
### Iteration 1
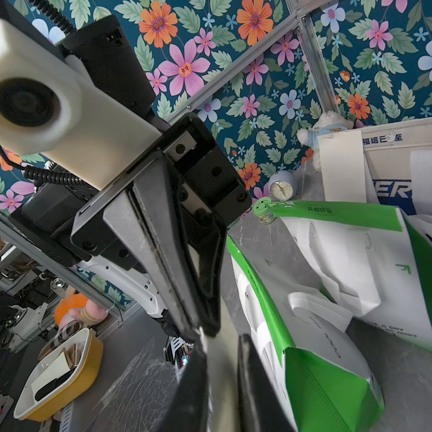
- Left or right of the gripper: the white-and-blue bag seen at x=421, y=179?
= right

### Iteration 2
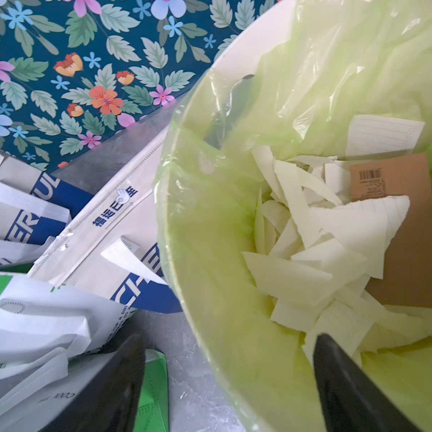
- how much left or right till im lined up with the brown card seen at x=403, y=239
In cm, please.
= 18.0 to the right
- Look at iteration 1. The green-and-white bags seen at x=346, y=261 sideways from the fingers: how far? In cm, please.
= 16.6 to the right
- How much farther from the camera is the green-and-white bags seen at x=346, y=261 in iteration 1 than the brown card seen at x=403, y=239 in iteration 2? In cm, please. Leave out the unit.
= 7.2
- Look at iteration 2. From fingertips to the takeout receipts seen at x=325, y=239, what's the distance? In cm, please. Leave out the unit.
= 19.9
